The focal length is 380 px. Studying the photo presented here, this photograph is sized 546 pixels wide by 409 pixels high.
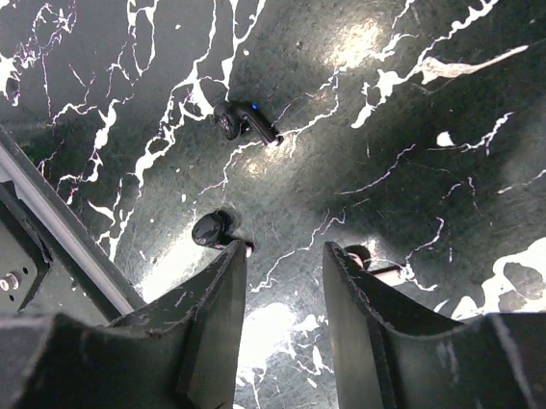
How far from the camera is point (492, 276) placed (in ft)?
0.478

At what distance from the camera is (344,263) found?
114 mm

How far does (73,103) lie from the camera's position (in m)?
0.226

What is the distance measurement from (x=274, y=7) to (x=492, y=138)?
10.1 cm

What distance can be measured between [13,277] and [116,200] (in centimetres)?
13.2

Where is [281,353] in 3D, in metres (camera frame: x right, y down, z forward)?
(0.005, 0.081, 0.206)

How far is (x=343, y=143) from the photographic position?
0.159 m

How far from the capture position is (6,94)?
252 millimetres

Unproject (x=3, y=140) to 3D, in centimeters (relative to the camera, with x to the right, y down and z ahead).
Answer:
(-19.0, -4.5, 26.9)

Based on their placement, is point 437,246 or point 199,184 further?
point 199,184

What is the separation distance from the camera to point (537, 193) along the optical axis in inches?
5.16

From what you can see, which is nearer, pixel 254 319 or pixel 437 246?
pixel 437 246

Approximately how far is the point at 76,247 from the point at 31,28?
14.1 cm

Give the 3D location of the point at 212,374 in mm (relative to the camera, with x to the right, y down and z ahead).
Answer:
(-14, 39, 86)

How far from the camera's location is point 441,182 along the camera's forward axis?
145 millimetres

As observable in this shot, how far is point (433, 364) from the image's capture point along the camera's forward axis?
0.044 metres

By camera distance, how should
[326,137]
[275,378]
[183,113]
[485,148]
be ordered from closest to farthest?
[485,148]
[326,137]
[183,113]
[275,378]

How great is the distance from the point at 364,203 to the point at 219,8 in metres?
0.108

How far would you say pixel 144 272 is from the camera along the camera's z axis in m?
0.239

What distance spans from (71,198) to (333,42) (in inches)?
7.75

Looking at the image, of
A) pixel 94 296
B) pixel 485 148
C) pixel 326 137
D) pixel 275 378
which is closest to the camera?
pixel 485 148

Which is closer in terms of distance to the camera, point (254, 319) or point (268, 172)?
point (268, 172)

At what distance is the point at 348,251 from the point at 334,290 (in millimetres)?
66
